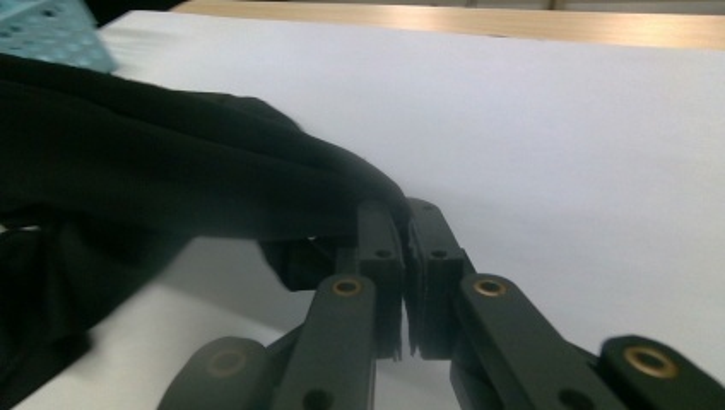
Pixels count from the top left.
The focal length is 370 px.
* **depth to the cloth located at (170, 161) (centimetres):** 16.5
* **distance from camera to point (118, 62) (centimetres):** 43.4
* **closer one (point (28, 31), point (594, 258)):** point (594, 258)
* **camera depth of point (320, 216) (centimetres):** 15.5
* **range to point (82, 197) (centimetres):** 17.3
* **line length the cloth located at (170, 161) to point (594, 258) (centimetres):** 19.3
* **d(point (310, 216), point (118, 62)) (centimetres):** 42.1
